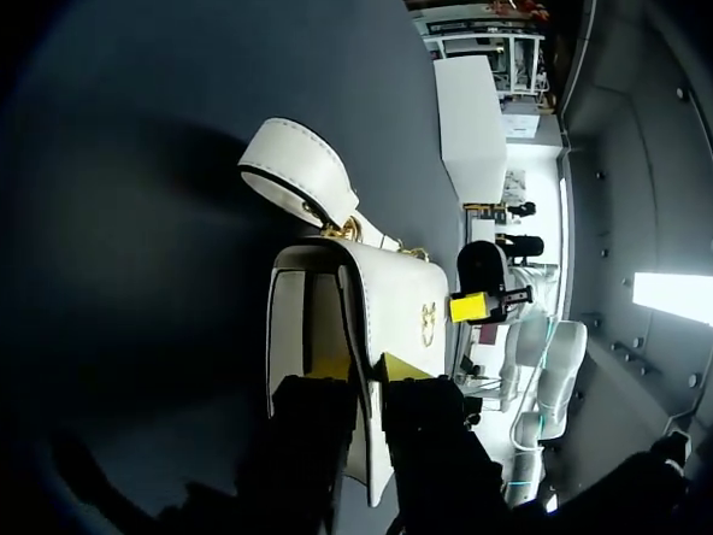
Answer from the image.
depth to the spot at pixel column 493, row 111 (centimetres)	42.8
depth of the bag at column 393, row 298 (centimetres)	12.6
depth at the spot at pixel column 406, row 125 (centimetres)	28.8
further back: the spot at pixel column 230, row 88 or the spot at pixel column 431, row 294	spot at pixel column 431, row 294
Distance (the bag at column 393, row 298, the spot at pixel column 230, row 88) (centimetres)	12.8
